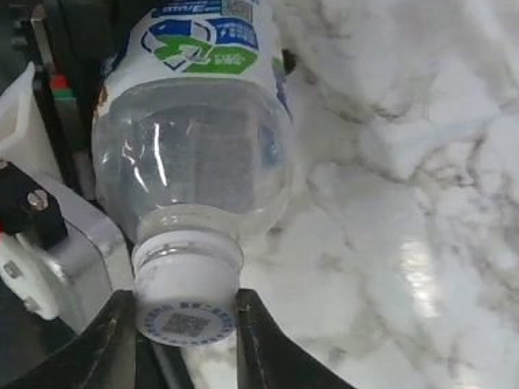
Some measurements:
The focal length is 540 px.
How far is the whitish cap at pixel (189, 302) from the end of the gripper fingers?

roughly 1.4 cm

